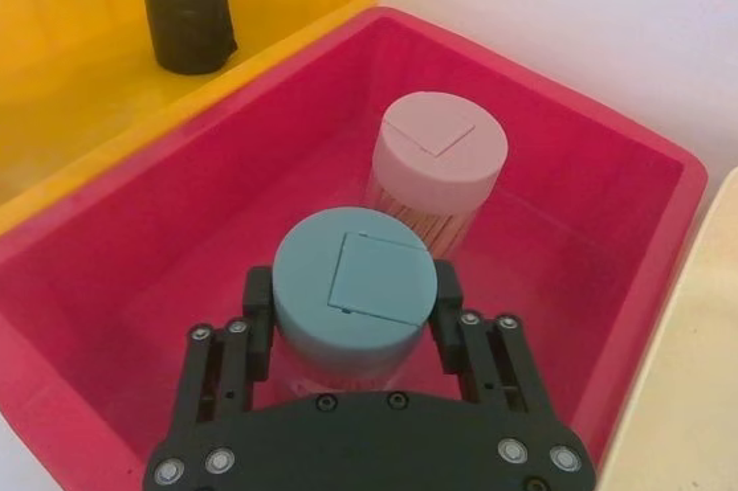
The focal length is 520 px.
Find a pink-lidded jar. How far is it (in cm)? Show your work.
Position in the image: (439, 160)
Edge pixels: (379, 133), (485, 198)
Apparent size = sqrt((485 - 379)**2 + (198 - 133)**2) = 124 px
Actual size ~ 4.7 cm
Depth = focal length * actual size / apparent size = 520 * 4.7 / 124 = 19.7 cm
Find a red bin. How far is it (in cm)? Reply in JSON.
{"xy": [592, 266], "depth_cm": 26.1}
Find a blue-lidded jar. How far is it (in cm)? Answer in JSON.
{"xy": [354, 299], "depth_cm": 14.9}
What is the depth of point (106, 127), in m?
0.30
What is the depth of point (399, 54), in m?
0.28
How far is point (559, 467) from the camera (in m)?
0.10
